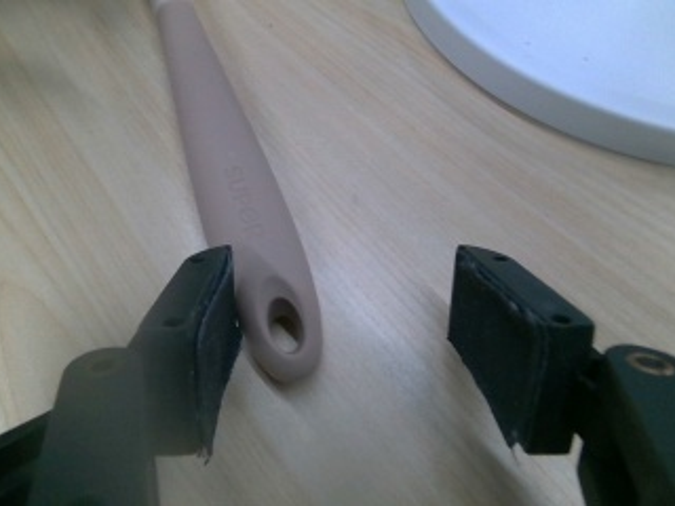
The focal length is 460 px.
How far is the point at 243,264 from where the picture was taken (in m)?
0.10

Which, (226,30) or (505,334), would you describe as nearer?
(505,334)

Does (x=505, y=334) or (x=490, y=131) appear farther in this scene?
(x=490, y=131)

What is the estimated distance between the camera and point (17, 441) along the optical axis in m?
0.06

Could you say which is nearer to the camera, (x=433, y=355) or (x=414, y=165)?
(x=433, y=355)

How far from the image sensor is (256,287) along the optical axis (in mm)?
93

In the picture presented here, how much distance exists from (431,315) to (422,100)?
0.240 feet

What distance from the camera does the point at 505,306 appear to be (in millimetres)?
76

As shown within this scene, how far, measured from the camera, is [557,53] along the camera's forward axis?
145mm

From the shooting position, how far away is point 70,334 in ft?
0.38

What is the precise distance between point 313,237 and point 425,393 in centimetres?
5.0

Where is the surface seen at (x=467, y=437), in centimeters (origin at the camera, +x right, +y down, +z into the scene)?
(2.9, 4.2, 10.5)

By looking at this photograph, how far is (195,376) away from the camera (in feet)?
0.22

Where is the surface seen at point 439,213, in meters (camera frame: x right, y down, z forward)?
(0.029, -0.011, 0.131)

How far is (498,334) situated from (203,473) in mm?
72

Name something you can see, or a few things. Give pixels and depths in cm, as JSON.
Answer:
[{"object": "taupe handle", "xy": [226, 180], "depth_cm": 12.1}]

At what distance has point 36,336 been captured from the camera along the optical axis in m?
0.12

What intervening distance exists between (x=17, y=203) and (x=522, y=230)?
0.15 metres
